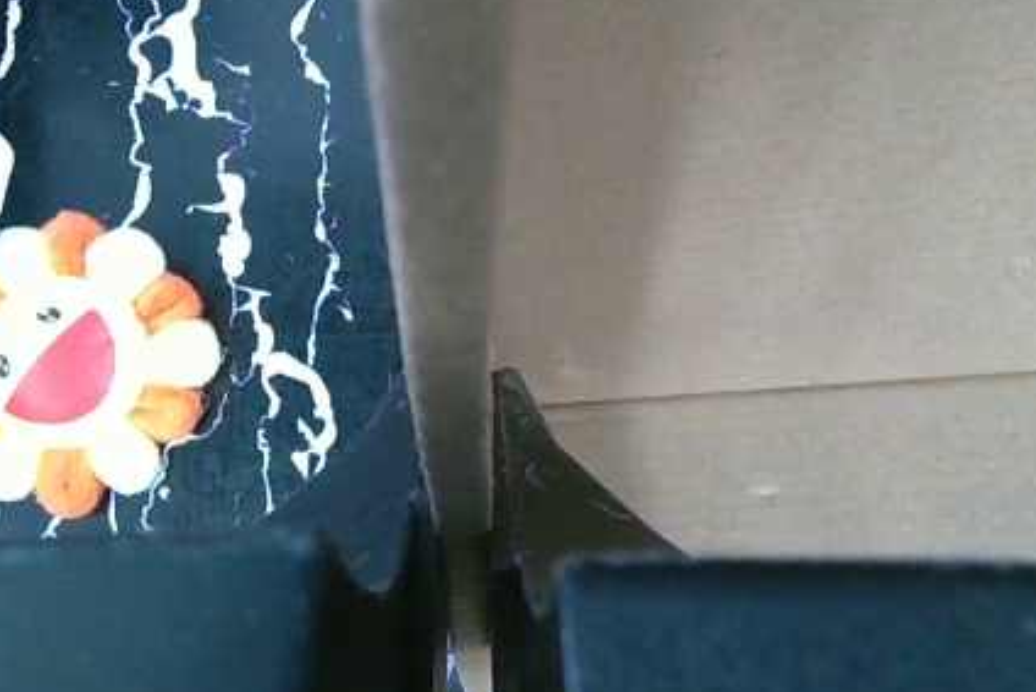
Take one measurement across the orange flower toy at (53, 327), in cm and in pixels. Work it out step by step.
Actual size ≈ 6.9 cm
Edge pixels: (13, 227), (119, 493)
Size in pixels = sqrt((119 - 13)^2 + (493 - 227)^2) = 286 px
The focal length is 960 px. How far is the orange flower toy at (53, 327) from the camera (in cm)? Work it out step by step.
Depth = focal length * actual size / size in pixels = 960 * 6.9 / 286 = 23.2 cm
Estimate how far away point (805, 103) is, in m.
0.159
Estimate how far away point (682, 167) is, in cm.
16.7
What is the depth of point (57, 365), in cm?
22.0
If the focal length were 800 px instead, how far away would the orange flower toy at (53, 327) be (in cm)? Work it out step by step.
Depth = focal length * actual size / size in pixels = 800 * 6.9 / 286 = 19.3 cm
